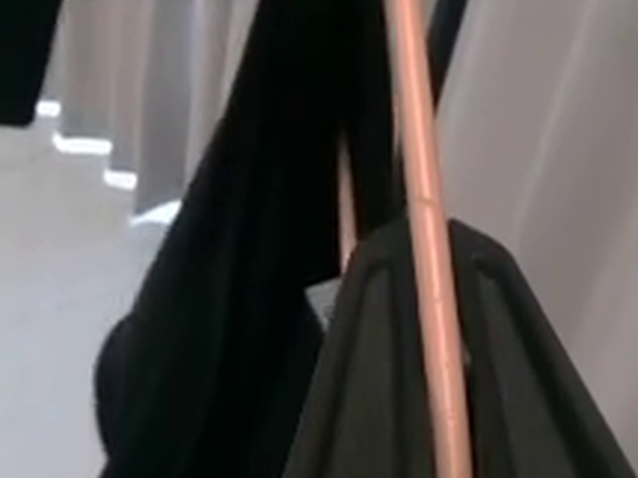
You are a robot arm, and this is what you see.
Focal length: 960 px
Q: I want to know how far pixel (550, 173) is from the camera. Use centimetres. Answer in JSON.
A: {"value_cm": 137.6}
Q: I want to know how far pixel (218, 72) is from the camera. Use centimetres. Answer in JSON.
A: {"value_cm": 187.1}
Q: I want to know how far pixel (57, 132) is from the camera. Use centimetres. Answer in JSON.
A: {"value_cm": 233.9}
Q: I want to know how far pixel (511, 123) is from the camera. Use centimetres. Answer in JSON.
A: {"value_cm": 141.5}
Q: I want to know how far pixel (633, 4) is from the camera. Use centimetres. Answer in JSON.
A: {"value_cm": 123.8}
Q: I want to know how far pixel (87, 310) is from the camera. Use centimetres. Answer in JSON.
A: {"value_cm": 180.7}
